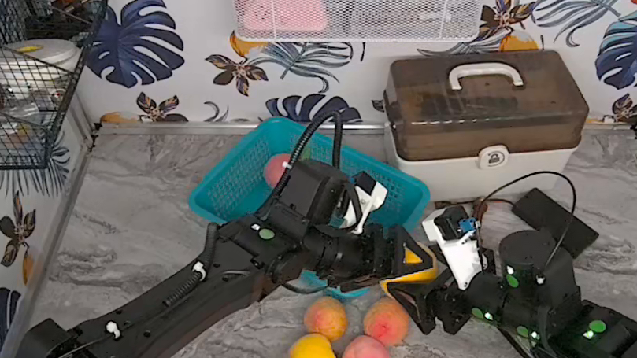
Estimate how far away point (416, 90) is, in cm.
101.1
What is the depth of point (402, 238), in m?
0.718
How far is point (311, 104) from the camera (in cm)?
123.8
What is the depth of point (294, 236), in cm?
64.6
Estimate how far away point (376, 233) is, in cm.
70.9
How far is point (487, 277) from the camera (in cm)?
68.6
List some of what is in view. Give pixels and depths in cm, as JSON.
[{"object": "brown lidded storage box", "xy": [487, 124], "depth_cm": 96.3}, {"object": "pink triangle card", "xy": [283, 13], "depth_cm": 90.4}, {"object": "black phone", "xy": [537, 208], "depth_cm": 109.0}]
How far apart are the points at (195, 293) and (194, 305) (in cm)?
1.2
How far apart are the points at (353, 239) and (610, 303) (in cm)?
53.2
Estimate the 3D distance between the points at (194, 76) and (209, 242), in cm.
70.6
